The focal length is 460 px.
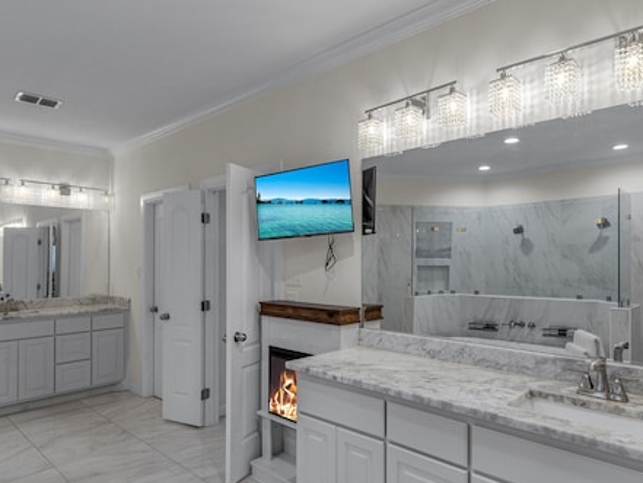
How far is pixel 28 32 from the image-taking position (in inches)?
108

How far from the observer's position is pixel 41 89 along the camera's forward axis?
362 centimetres

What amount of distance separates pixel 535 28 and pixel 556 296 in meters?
1.21

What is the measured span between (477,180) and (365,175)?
69 cm

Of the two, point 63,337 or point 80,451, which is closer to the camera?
point 80,451

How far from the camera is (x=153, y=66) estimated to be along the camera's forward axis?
126 inches

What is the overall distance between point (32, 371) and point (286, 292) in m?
2.86

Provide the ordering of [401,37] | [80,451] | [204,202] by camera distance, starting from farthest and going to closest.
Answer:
[204,202], [80,451], [401,37]

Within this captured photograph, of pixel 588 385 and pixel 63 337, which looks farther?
pixel 63 337

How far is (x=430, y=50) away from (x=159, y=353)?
3.92 m

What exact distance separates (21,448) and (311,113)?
10.8 ft

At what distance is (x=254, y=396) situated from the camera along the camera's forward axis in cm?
307

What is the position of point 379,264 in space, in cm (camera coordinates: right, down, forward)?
(34, 14, 263)

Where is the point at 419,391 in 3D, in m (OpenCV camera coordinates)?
(0.38, 0.58, 1.74)

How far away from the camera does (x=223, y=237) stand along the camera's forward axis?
418 cm

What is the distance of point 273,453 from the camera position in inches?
121

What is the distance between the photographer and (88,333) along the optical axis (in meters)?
4.76

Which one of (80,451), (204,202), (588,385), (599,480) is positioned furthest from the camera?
(204,202)

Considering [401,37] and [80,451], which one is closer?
[401,37]

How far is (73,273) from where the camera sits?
503cm

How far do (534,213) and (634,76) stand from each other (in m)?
0.64

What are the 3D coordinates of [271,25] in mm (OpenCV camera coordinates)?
(-279, -1226, 2651)

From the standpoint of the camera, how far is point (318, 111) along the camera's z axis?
9.96ft
